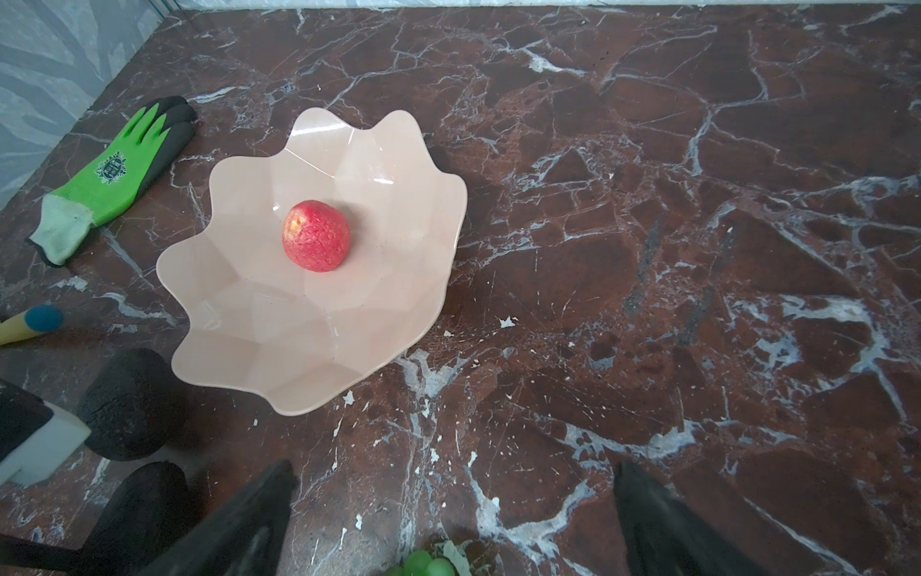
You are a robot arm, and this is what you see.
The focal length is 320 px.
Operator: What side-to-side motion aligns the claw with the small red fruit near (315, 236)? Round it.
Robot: Best guess: 11 cm left.
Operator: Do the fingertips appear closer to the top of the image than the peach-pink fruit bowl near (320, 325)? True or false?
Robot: False.
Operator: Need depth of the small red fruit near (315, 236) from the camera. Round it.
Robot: 27 cm, roughly.
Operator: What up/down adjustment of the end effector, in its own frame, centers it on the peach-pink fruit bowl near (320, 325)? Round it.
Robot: It's 7 cm down.
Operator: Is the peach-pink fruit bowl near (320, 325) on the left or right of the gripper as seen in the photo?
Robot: Left.
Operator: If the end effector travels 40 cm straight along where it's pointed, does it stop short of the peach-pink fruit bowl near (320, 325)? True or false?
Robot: False.
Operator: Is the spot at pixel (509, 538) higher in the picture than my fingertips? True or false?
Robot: False.
